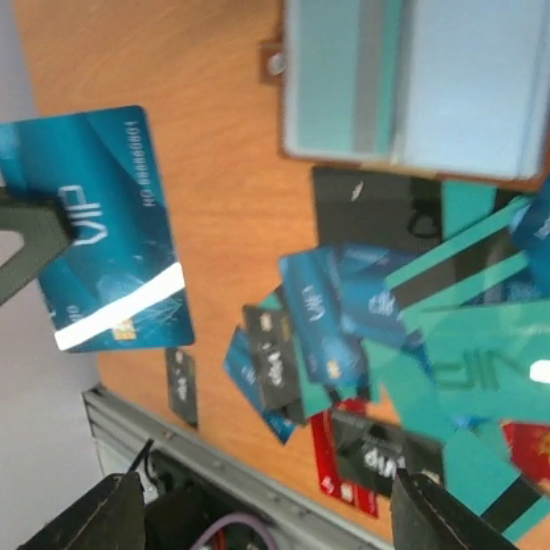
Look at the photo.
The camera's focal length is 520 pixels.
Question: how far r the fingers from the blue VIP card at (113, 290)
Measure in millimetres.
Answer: 112

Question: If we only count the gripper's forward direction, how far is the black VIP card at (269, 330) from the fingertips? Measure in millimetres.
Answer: 254

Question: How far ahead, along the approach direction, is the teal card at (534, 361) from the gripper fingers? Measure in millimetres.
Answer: 117

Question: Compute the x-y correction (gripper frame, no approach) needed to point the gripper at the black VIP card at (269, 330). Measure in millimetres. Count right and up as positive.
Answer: (+1, -98)

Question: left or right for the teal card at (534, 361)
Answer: right

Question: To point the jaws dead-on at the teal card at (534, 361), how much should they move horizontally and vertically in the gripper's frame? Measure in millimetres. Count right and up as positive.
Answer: (+112, -40)

